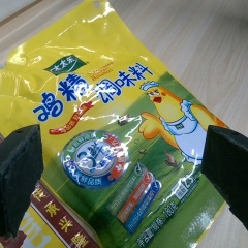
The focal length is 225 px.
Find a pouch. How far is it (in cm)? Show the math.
Pixel: (107, 118)
Endpoints: (26, 42), (206, 230)
Span in the image = √((206 - 26)² + (230 - 42)²) = 260 px
Physical span ≈ 20.1 cm
Distance from the camera = focal length × physical span / span in the image = 225 × 20.1 / 260 = 17.4 cm
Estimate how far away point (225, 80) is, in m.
0.234
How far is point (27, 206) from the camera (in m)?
0.080
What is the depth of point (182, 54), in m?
0.247
